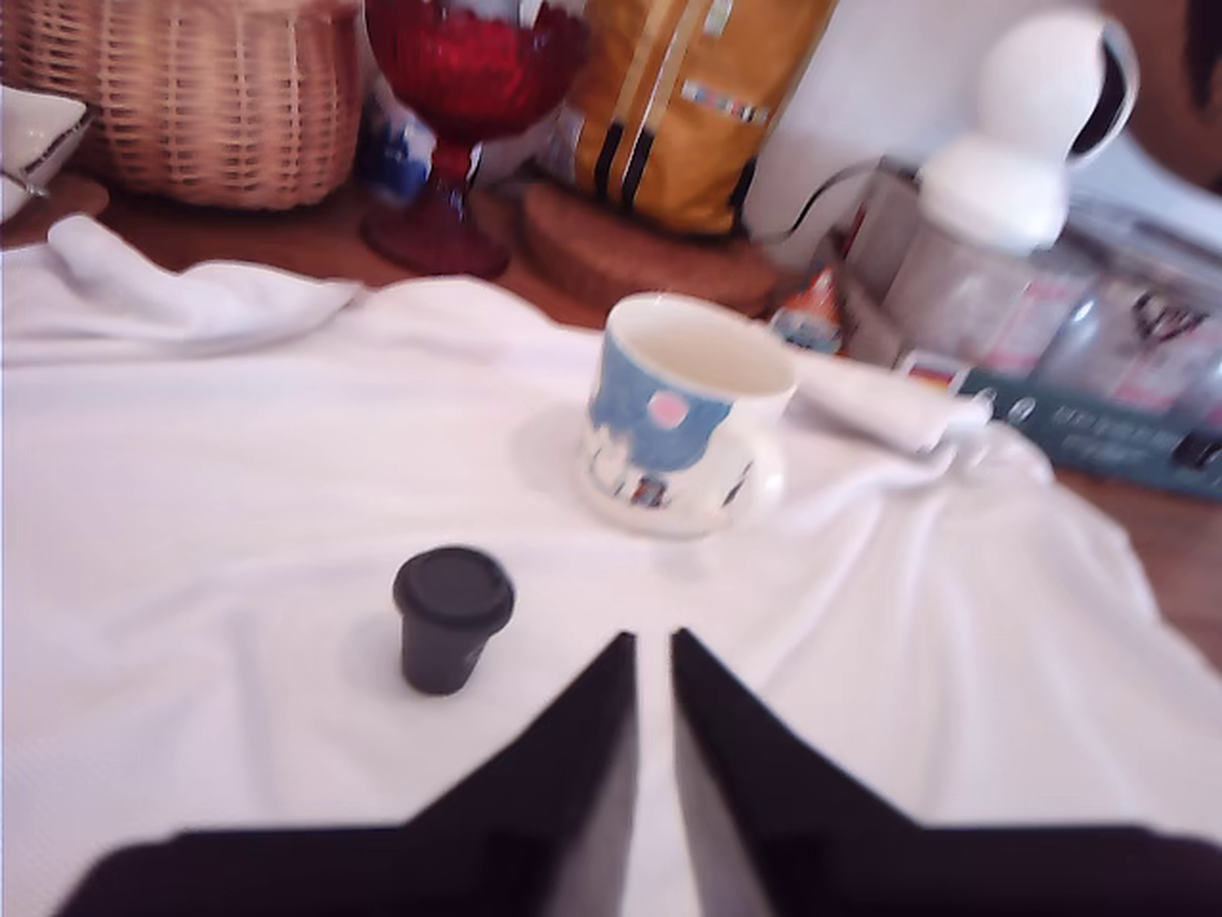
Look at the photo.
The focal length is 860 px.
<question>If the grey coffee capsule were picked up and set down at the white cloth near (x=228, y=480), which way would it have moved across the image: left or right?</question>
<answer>left</answer>
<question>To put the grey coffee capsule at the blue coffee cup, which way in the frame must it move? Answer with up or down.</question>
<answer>up</answer>
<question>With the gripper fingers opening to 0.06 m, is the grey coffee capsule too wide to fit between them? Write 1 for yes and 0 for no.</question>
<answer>0</answer>
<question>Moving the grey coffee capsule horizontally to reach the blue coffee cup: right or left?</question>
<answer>right</answer>
